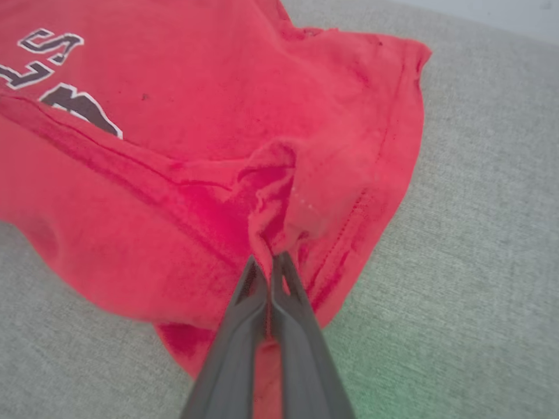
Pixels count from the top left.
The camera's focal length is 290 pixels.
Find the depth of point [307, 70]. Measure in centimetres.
15.8 cm
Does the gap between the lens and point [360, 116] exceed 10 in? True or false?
false
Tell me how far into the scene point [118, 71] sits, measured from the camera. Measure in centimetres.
17.1 cm
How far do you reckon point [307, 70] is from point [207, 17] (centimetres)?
8.9 cm
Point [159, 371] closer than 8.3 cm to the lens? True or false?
false
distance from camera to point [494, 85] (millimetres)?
192 mm
